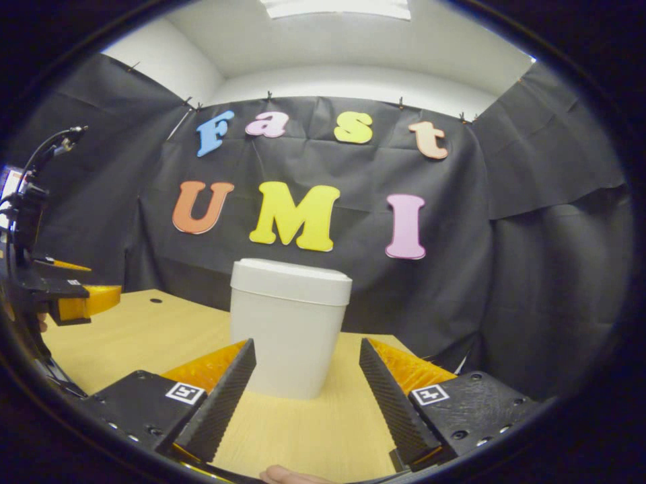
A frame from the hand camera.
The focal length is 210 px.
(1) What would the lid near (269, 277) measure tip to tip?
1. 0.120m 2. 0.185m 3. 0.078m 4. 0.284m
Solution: 2. 0.185m
